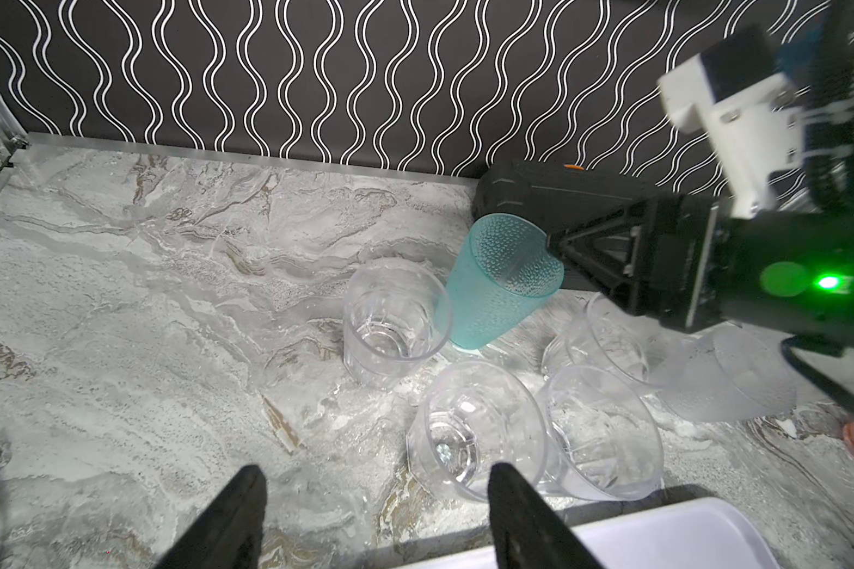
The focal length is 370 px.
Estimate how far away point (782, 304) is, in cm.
17.9
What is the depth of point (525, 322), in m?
0.398
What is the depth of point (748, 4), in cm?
40.4
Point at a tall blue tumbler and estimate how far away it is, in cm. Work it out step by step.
Location: (491, 298)
Endpoints: (453, 305), (545, 234)
Size in the image = √((545 − 453)² + (305 − 234)²) = 116 px
Actual size ≈ 9.4 cm
Distance from the camera = focal length × actual size / size in the image = 370 × 9.4 / 116 = 30.0 cm
